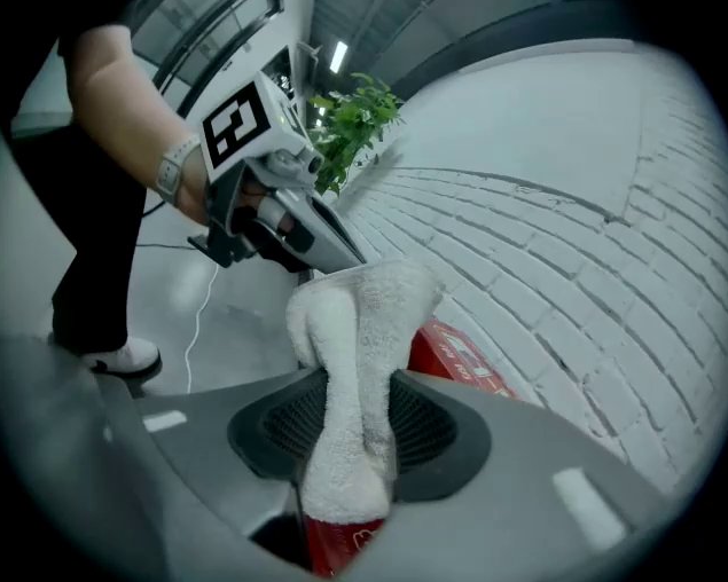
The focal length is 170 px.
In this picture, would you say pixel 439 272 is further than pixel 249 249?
Yes

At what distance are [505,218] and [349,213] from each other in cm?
102.1

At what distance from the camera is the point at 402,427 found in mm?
83

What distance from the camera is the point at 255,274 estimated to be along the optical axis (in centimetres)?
93.8

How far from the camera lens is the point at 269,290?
93.7 centimetres

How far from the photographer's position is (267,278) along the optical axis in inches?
39.07

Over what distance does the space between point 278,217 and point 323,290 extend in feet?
0.212

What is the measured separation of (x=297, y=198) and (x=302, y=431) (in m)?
0.154

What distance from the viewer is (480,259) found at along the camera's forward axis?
1.197 feet

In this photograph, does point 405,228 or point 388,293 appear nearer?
point 388,293

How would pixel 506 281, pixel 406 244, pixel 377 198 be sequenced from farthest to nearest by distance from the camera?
pixel 377 198
pixel 406 244
pixel 506 281

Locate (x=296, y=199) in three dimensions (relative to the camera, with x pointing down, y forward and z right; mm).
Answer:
(-69, 117, -52)

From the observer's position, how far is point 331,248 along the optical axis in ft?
0.433

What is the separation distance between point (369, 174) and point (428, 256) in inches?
44.73

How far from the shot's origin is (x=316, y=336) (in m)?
0.105

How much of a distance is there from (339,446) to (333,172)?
1.402 metres

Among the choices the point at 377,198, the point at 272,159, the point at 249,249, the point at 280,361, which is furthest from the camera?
the point at 377,198

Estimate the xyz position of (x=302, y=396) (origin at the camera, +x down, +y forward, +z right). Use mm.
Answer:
(51, 74, -30)

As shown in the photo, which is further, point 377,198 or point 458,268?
point 377,198

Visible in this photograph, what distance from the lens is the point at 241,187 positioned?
97 millimetres

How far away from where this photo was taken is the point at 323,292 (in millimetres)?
114

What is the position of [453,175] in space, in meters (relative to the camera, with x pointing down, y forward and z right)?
(-0.433, 0.537, 0.338)

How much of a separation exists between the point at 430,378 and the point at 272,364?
71.6 centimetres
